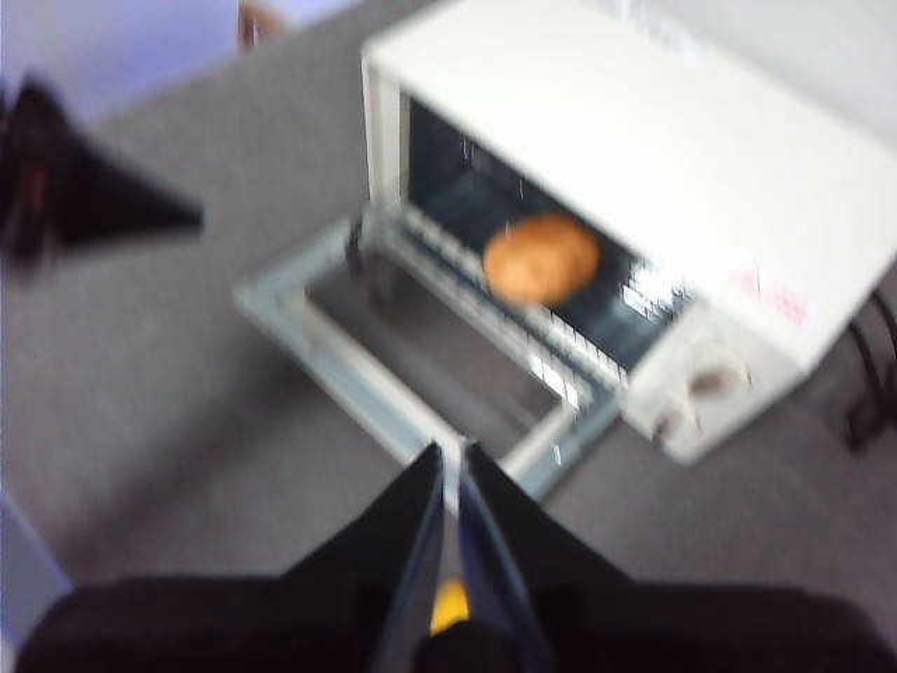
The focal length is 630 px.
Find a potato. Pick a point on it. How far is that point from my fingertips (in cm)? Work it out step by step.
Where the fingertips would meet: pixel (459, 456), depth ~ 13.4 cm
Potato: pixel (540, 257), depth ~ 50.2 cm
Forward = object depth - fingertip depth = 50.2 - 13.4 = 36.8 cm
Right of the fingertips ~ 6.4 cm
Down from the fingertips ~ -8.8 cm
Straight-line distance = sqrt(forward**2 + right**2 + down**2) = sqrt(36.8**2 + 6.4**2 + (-8.8)**2) = 38.4 cm
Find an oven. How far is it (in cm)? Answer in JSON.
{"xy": [660, 168], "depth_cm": 39.1}
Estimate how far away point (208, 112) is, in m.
0.671
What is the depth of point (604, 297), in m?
0.533
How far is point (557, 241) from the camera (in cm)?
50.6
